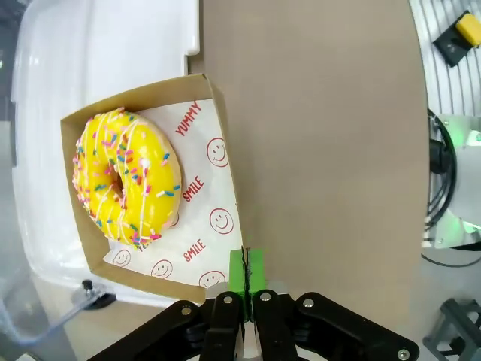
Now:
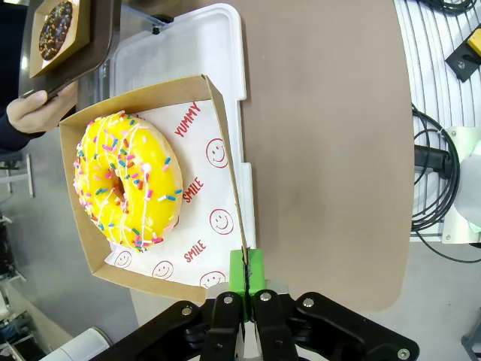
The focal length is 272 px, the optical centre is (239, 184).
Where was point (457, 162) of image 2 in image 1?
[453, 154]
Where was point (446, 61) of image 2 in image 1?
[433, 43]
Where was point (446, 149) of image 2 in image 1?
[439, 139]
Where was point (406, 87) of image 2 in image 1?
[417, 55]
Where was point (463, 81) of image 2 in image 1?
[451, 66]
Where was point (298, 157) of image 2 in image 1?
[277, 141]
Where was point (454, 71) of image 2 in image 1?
[442, 54]
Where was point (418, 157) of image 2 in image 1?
hidden
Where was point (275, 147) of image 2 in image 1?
[241, 127]
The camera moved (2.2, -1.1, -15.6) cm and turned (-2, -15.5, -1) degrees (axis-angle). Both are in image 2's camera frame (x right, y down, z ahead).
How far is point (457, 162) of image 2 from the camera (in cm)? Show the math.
In image 1: (453, 154)
Lens distortion: too large to triangulate
Depth by eye ≈ 39.5 cm
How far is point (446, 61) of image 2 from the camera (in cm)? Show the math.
In image 1: (433, 43)
Lens distortion: too large to triangulate
Depth by eye ≈ 39.4 cm
